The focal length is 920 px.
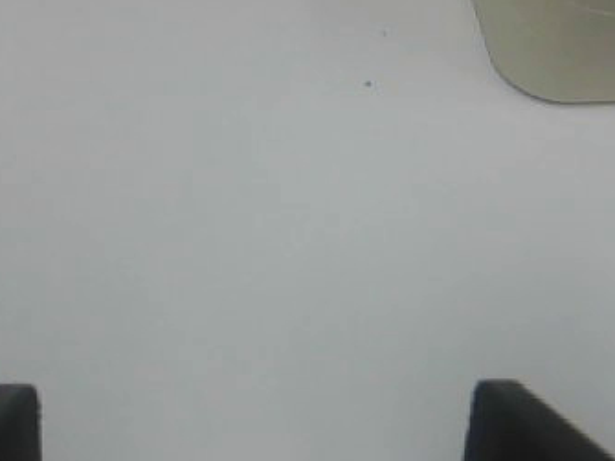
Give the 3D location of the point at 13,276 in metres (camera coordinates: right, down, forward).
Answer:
(-0.117, 0.018, 0.360)

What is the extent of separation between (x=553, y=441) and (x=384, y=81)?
34.6cm

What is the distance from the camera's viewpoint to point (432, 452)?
0.340 meters

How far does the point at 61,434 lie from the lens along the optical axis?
12.94 inches

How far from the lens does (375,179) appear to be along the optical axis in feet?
1.326

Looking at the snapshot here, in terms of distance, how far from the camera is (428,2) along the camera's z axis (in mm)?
466

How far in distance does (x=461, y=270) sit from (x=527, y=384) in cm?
5.3

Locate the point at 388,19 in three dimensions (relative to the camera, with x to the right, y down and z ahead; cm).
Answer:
(4.0, -10.5, 45.7)

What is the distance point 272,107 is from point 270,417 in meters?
0.148

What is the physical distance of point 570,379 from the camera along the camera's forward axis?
1.187ft

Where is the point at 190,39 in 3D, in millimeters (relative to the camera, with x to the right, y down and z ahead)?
(-56, -92, 437)

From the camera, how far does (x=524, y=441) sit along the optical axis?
0.333 feet

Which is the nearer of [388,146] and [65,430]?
[65,430]

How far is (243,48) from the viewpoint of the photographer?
0.437m

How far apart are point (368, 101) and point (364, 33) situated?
43mm

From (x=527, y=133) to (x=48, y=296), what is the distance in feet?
0.738

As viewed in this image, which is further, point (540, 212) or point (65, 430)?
point (540, 212)

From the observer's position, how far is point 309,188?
39.7cm

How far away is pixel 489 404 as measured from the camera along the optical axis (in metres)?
0.111

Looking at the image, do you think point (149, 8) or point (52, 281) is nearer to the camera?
point (52, 281)

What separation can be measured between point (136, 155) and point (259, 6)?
0.109 m
